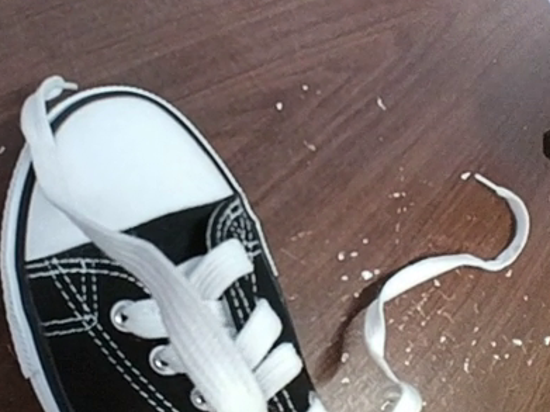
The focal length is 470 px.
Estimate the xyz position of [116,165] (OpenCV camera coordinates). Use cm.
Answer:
(-4.8, -1.2, 13.8)

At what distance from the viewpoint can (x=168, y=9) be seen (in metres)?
0.223

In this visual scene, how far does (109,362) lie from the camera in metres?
0.126

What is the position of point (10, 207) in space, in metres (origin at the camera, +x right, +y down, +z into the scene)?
(-0.083, 0.001, 0.132)

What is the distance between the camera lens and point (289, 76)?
0.239 m

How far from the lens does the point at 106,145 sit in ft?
0.457

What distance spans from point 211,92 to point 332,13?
0.110 meters

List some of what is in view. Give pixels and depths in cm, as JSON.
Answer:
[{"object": "shoe", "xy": [101, 326], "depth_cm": 12.7}]

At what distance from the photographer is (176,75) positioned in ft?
0.690

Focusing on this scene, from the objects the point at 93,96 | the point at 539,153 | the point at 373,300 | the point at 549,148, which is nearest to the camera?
the point at 93,96

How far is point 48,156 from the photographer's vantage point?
0.131m

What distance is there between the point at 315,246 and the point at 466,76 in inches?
7.60

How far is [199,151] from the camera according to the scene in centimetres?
15.5

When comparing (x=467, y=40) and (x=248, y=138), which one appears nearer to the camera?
(x=248, y=138)

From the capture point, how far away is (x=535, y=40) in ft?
1.311

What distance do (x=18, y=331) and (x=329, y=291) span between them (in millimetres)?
128

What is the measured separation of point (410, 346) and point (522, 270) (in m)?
0.108

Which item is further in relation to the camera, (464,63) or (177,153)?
(464,63)
